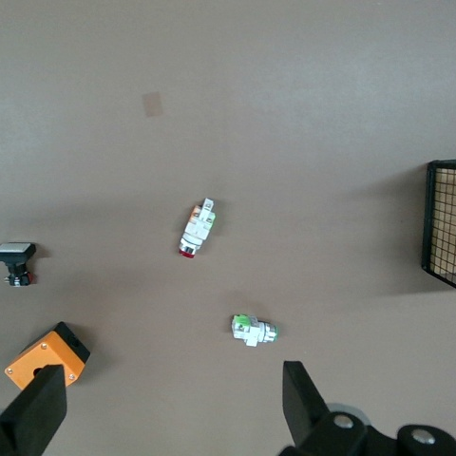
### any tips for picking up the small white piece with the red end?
grip it gently by its sides

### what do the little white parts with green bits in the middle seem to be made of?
mostly hard plastic

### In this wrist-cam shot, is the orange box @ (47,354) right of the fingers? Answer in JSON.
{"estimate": false}

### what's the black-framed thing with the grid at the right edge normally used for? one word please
storage

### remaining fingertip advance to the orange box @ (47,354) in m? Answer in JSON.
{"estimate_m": 0.323}

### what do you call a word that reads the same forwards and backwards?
it's called a palindrome.

